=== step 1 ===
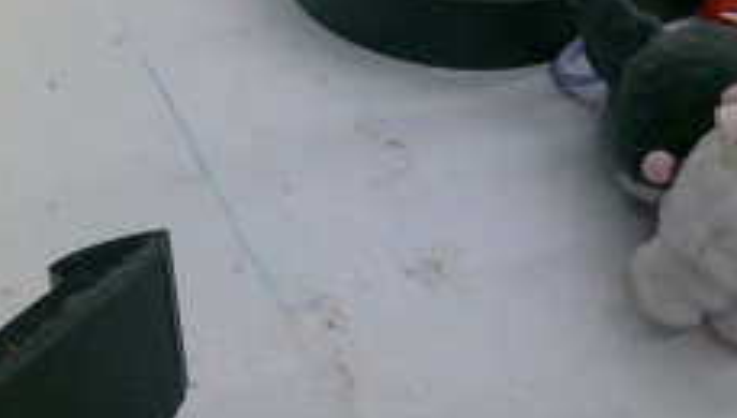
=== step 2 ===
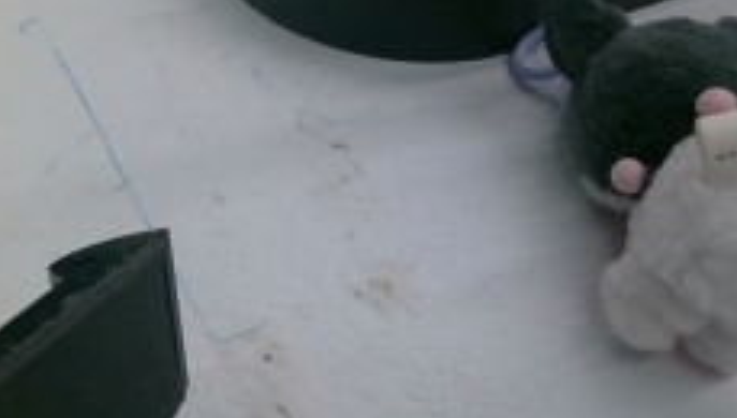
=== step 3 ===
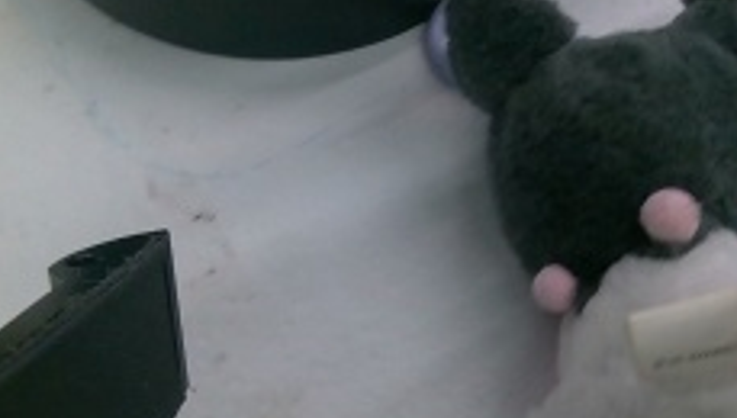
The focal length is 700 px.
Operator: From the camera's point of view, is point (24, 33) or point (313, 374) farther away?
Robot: point (24, 33)
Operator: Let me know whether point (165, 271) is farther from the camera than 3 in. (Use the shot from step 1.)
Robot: yes
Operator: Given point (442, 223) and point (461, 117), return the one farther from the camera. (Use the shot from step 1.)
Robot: point (461, 117)
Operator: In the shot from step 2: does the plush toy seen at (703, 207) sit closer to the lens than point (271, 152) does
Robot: yes
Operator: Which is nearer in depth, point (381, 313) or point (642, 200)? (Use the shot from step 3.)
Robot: point (642, 200)
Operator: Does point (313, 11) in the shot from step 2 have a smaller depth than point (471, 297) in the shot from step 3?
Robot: no
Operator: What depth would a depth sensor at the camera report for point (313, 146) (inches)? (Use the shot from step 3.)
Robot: 7.4
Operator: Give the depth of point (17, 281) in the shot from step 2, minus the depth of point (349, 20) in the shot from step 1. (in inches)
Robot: -3.7
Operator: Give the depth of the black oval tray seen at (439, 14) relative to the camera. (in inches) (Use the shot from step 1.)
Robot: 10.1
